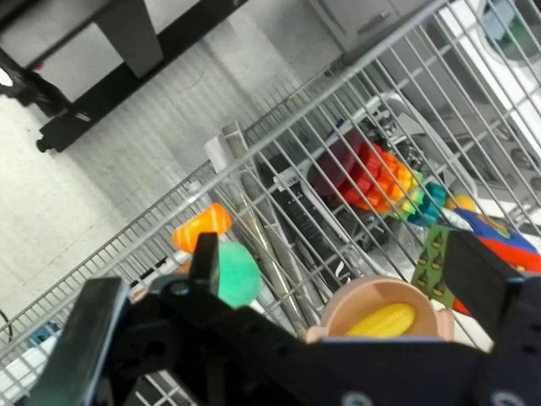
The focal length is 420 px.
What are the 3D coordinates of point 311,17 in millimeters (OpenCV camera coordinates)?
(113, -510, 1154)

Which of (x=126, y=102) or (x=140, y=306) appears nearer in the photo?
(x=140, y=306)

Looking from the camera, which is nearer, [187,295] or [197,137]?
[187,295]

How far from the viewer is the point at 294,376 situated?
0.07 meters

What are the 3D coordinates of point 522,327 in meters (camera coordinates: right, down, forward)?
(0.055, 0.027, 0.092)

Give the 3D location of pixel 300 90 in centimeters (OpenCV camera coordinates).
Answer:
(7.7, -29.5, 109.1)

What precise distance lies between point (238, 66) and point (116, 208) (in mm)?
502

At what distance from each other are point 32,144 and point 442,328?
1.04 m

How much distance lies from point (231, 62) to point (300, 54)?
0.19 m

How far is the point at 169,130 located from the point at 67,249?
0.42m

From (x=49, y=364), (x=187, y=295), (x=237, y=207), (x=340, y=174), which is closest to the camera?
(x=49, y=364)

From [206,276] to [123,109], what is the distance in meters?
1.06

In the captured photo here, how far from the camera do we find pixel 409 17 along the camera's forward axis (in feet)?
2.63

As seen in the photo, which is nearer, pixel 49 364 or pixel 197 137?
pixel 49 364

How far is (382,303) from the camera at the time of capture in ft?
1.50

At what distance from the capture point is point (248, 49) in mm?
1126

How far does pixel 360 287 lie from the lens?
1.446 ft

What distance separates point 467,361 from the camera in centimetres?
8.8

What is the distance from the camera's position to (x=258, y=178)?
3.189ft

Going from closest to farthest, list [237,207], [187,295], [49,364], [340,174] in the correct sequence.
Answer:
[49,364]
[187,295]
[340,174]
[237,207]

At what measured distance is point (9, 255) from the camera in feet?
3.54

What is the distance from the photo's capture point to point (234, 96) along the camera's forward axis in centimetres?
112.8

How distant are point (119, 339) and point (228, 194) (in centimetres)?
91.4
